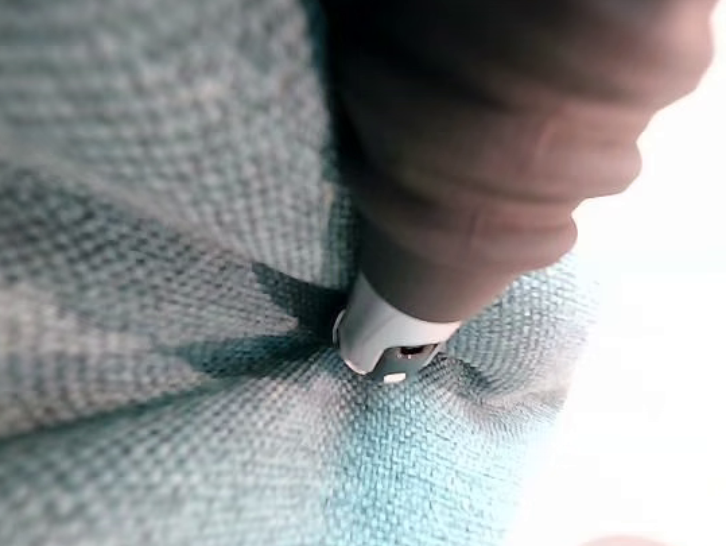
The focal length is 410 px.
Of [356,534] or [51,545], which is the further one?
[356,534]

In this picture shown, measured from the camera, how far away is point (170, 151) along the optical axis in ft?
0.217

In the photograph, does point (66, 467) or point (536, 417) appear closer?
point (66, 467)

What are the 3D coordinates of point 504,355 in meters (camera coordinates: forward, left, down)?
(0.094, -0.033, 0.019)

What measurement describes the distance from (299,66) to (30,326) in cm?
6.3

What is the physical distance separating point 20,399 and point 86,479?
0.018 meters

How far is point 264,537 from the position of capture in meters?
0.088

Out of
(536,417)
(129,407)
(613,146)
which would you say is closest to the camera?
(613,146)

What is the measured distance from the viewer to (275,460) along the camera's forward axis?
9.4 centimetres

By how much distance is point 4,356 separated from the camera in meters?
0.068

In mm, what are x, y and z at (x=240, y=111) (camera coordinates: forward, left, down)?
(68, 20, -26)

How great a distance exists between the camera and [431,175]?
0.226ft

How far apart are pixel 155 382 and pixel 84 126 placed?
51 millimetres

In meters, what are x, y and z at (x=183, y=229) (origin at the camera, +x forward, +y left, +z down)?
(0.079, 0.034, -0.008)

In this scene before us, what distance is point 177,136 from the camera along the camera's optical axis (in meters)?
0.065

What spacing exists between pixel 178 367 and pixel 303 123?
0.058 metres

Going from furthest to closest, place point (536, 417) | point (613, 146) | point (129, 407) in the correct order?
1. point (536, 417)
2. point (129, 407)
3. point (613, 146)

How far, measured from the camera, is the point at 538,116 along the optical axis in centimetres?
6.1

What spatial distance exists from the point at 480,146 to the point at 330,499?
9.1 centimetres

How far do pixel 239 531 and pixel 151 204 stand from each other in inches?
2.66

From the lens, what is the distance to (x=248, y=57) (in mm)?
65

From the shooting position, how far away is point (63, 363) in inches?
2.95

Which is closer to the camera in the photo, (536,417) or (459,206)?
(459,206)
